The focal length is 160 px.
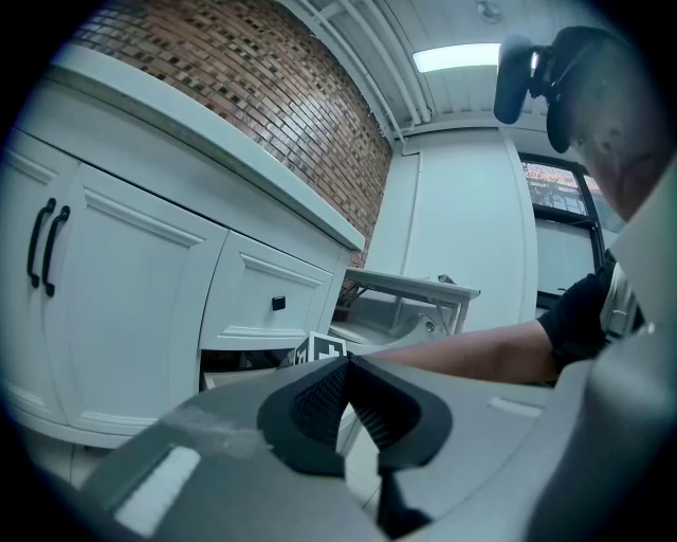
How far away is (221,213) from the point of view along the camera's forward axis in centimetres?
22.6

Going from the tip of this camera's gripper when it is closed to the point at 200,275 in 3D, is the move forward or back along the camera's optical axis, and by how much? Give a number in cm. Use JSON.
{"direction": "forward", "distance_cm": 10.5}

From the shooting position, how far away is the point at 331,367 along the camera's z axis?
0.275 feet

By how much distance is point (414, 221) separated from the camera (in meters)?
1.229

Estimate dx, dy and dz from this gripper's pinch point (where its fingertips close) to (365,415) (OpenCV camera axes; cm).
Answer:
(0.7, 3.5, -3.2)

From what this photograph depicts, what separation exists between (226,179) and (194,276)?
174 mm

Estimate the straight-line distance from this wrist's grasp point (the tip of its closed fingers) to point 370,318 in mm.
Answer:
1080

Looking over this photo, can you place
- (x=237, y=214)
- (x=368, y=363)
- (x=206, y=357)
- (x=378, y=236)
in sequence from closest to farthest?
(x=368, y=363) → (x=237, y=214) → (x=206, y=357) → (x=378, y=236)

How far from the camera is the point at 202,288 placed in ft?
0.722

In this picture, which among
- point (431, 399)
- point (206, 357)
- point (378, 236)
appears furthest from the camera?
point (378, 236)

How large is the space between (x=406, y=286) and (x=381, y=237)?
2.589 feet

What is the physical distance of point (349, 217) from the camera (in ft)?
3.809

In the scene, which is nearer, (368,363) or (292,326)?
(368,363)

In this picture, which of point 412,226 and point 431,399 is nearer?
point 431,399

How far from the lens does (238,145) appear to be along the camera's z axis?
0.621ft

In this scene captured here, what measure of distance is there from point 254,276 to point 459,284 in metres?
1.175

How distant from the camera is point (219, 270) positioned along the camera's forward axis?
0.239 meters

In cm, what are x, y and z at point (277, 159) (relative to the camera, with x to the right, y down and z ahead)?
(-32.2, -57.9, 68.9)

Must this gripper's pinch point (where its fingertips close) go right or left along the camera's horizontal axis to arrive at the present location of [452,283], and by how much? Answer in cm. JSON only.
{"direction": "right", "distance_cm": 44.6}

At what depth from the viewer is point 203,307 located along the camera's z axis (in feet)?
0.733

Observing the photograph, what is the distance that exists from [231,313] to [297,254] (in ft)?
0.616

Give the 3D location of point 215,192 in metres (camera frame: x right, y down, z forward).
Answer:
(-0.209, -0.134, 0.210)

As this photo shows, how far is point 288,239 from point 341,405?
12.47 inches

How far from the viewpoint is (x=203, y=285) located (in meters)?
0.221

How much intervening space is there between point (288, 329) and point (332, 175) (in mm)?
1005

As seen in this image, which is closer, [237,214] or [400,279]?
[237,214]

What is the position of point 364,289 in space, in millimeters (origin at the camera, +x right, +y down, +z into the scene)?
(163, 120, 1073)
